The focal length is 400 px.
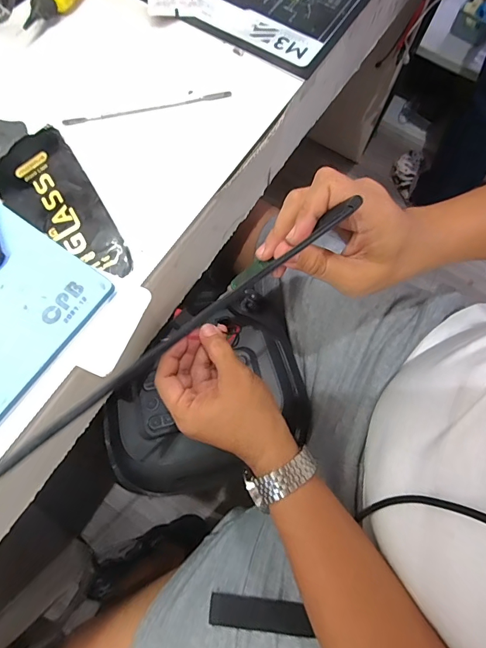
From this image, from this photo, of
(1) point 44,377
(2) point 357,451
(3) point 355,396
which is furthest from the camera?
(3) point 355,396

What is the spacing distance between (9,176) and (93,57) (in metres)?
0.161

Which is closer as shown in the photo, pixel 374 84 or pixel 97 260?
pixel 97 260

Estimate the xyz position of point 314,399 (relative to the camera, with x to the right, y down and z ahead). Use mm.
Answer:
(90, 91, 508)

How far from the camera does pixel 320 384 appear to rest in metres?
0.502

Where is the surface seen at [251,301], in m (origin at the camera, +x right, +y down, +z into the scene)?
(0.012, -0.032, 0.514)

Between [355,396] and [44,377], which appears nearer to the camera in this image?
[44,377]

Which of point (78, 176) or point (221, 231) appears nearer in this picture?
point (78, 176)

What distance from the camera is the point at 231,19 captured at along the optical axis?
0.396 metres

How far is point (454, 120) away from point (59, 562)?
1.246m

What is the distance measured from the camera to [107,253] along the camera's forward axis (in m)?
0.323

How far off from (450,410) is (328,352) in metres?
0.192

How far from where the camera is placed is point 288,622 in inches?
15.82

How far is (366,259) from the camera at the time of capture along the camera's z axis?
0.286 metres

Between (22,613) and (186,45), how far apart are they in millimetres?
859

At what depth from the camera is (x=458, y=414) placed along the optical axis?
306 mm

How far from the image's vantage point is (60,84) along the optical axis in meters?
0.372

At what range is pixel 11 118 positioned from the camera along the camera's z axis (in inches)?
14.26

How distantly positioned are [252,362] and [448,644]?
28.4 cm

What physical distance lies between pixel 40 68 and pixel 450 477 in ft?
1.700

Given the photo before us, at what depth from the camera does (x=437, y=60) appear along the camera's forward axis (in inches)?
40.89

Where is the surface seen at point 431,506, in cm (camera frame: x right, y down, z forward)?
(13.7, 13.0, 30.0)

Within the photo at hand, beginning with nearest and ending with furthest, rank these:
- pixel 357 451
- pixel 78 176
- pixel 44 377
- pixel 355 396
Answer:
pixel 44 377
pixel 78 176
pixel 357 451
pixel 355 396
